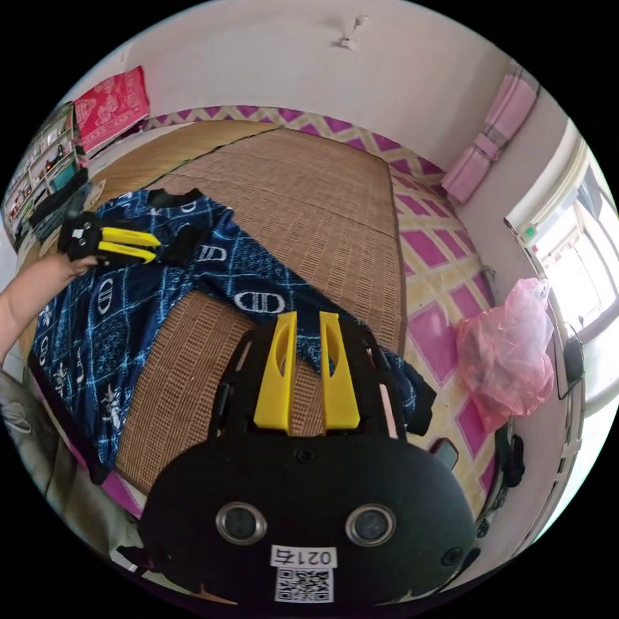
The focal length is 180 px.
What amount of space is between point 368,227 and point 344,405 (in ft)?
1.95

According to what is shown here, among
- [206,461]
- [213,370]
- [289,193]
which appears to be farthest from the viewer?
[289,193]

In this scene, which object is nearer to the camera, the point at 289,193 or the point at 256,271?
the point at 256,271

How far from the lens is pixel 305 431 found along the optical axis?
26.0 centimetres

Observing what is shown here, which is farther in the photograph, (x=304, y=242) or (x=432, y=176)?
(x=432, y=176)

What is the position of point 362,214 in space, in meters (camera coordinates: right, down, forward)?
(0.181, -0.351, 0.574)

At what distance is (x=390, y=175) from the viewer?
3.065 ft

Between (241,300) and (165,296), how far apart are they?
15.4 centimetres

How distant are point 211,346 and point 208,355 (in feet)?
0.06

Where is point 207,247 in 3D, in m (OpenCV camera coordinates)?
(-0.226, -0.144, 0.345)

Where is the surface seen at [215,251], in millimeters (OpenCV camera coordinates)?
(-206, -133, 347)

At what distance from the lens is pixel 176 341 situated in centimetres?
27.2

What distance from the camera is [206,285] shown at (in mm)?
308

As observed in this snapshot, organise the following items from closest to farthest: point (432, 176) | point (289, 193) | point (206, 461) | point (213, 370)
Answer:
point (206, 461), point (213, 370), point (289, 193), point (432, 176)

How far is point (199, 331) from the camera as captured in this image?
0.29 meters

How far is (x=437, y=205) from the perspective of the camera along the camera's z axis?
0.94 meters

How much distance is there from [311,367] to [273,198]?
1.684 feet

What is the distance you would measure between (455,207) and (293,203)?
53.68 inches

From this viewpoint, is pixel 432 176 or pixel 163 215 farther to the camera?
pixel 432 176

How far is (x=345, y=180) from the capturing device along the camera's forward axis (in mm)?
695

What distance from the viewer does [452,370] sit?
386mm

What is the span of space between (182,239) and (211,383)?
0.34m

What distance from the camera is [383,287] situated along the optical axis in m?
0.43
